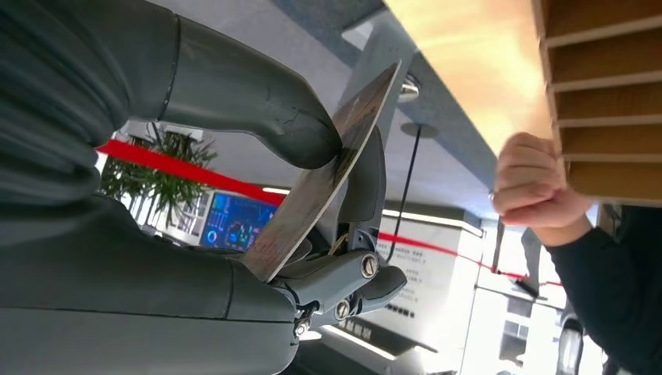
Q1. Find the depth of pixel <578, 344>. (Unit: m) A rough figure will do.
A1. Approximately 1.64 metres.

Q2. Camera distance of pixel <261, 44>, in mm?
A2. Looks like 2015 millimetres.

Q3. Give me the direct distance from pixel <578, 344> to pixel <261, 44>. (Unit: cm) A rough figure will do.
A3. About 235 centimetres apart.

